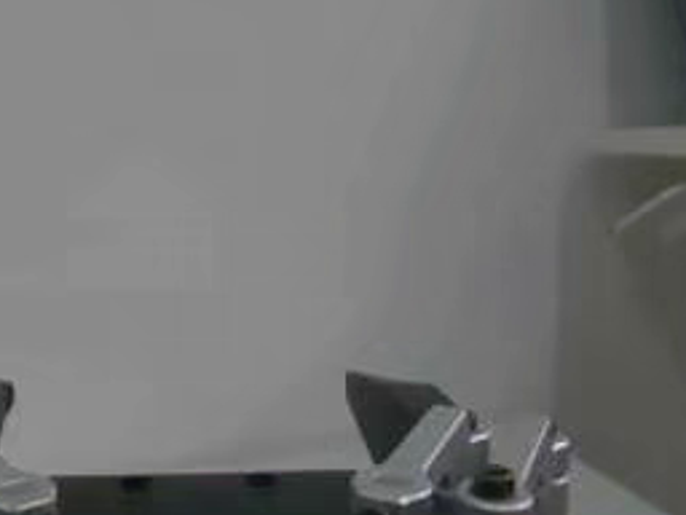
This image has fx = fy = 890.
Input: Check which of the surface at column 515, row 130 and the surface at column 167, row 71 is farther from the camera.
Output: That's the surface at column 515, row 130.
